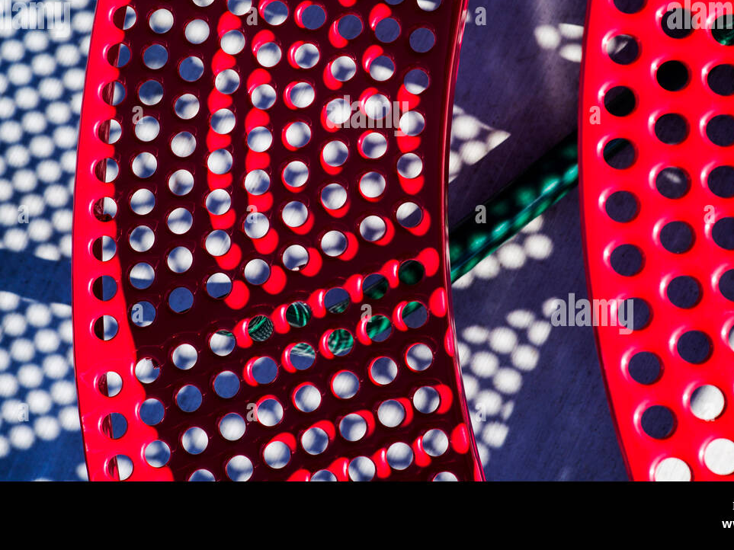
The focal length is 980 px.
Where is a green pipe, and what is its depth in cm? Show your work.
Position in the image: (513, 206)
Edges: (450, 264), (576, 149)
Size in pixels = sqrt((576 - 450)**2 + (264 - 149)**2) = 171 px
Actual size ~ 16.0 cm
Distance from the camera = focal length * actual size / size in pixels = 980 * 16.0 / 171 = 91.7 cm
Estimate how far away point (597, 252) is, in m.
0.626
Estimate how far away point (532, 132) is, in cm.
98.7
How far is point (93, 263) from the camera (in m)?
0.712
